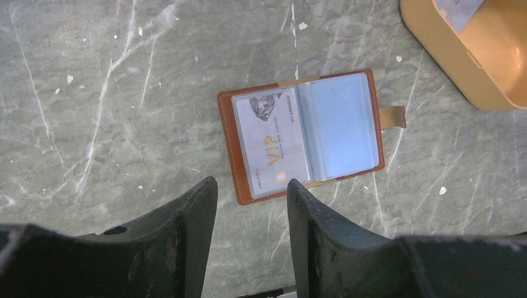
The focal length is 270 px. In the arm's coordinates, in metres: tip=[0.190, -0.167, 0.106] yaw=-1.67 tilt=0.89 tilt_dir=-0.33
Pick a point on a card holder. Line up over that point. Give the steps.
Card holder: pixel (302, 126)
Going straight down, the gripper lands at: (225, 166)
Gap right in the picture ≈ 0.070 m
Gap up in the picture ≈ 0.037 m
Picture right, in the arm's axes = (cos(yaw), sin(yaw)) = (cos(-1.67), sin(-1.67)) = (-0.099, -0.995)
Picture up, in the arm's axes = (-sin(yaw), cos(yaw)) = (0.995, -0.099)
Move = gap right × picture right + gap up × picture up = 0.070 × (-0.099, -0.995) + 0.037 × (0.995, -0.099) = (0.030, -0.073) m
New position = tip + move = (0.190, -0.167) + (0.030, -0.073) = (0.220, -0.240) m
Length of the move = √(0.030² + (-0.073)²) = 0.079 m
Lined up already (within 0.02 m)? 0.079 ≥ 0.02, so no
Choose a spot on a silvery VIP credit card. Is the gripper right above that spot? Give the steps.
Silvery VIP credit card: pixel (266, 108)
Going straight down, the gripper lands at: (225, 166)
Gap right in the picture ≈ 0.034 m
Gap up in the picture ≈ 0.052 m
Picture right, in the arm's axes = (cos(yaw), sin(yaw)) = (cos(-1.67), sin(-1.67)) = (-0.099, -0.995)
Picture up, in the arm's axes = (-sin(yaw), cos(yaw)) = (0.995, -0.099)
Move = gap right × picture right + gap up × picture up = 0.034 × (-0.099, -0.995) + 0.052 × (0.995, -0.099) = (0.048, -0.039) m
New position = tip + move = (0.190, -0.167) + (0.048, -0.039) = (0.238, -0.206) m
Length of the move = √(0.048² + (-0.039)²) = 0.062 m
Lined up (within 0.02 m)? 0.062 ≥ 0.02, so no
